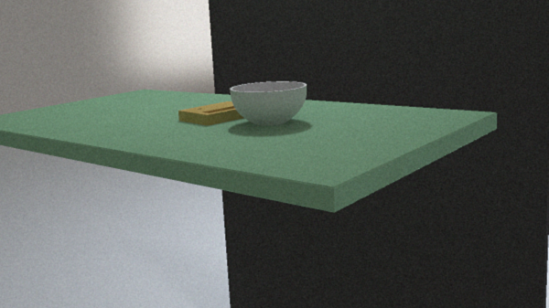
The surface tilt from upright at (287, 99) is 8°.
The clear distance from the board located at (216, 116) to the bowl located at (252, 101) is 0.02 m.
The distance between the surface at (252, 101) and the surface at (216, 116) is 0.11 m.
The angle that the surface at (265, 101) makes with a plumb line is 9°.
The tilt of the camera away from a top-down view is 76°.
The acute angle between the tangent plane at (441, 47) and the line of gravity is 0°.
